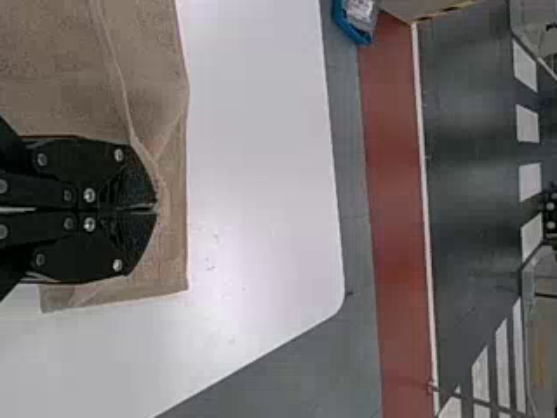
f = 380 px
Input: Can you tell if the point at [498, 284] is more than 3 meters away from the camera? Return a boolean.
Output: true
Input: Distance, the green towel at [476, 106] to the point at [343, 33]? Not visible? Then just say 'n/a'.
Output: n/a
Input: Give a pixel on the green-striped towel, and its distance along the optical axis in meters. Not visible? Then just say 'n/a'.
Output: n/a
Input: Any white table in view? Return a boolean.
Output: true
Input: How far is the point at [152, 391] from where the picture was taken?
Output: approx. 0.385 meters
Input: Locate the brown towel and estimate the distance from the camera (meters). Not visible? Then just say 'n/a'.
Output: [159, 87], 0.383 meters
